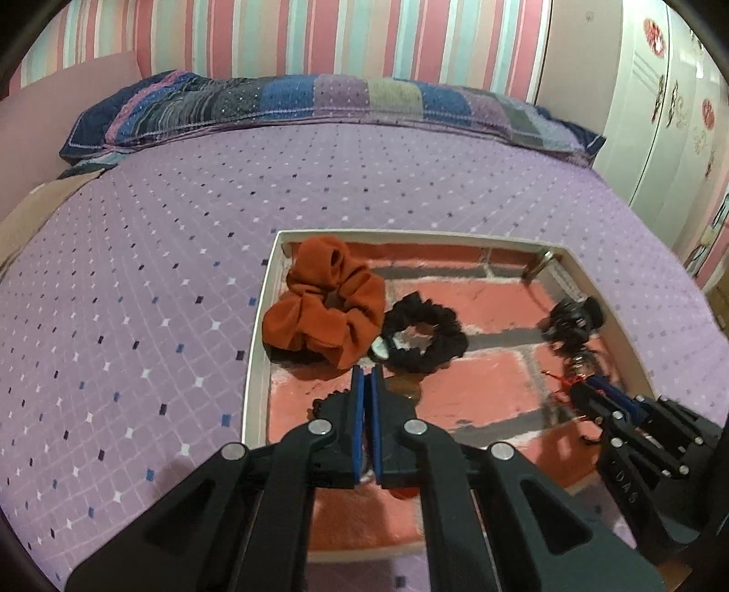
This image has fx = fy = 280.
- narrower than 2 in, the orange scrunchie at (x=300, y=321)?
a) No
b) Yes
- a
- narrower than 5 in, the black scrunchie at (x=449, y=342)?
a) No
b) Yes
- b
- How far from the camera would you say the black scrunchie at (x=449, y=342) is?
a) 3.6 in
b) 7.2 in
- b
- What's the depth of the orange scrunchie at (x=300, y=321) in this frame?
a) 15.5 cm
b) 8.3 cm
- a
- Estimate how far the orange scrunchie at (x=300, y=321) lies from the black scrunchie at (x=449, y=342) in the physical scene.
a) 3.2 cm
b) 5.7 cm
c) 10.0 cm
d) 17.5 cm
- c
